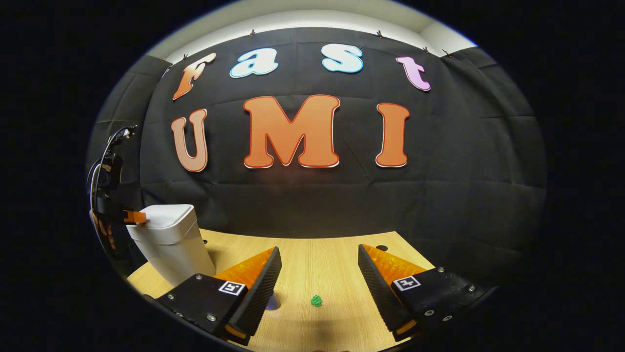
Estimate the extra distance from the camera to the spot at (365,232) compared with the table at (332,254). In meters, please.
0.123
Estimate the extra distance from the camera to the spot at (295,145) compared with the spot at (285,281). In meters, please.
0.167
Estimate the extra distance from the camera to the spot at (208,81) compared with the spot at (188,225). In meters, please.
0.187
